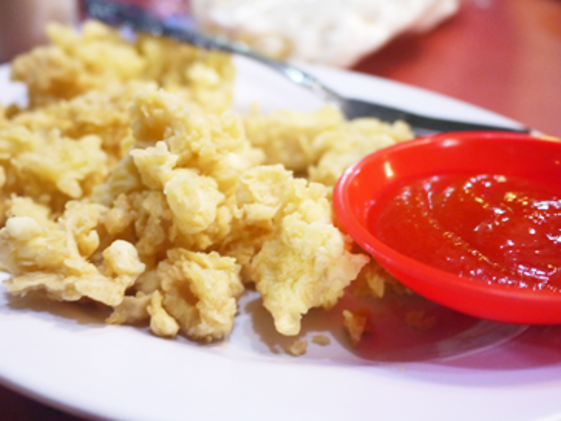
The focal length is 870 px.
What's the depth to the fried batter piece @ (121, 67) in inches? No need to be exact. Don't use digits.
eleven inches

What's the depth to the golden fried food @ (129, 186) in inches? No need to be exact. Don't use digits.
eight inches

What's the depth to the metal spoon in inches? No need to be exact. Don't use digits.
eleven inches

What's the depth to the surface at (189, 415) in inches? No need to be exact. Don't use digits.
six inches

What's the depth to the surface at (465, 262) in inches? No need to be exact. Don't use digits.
seven inches

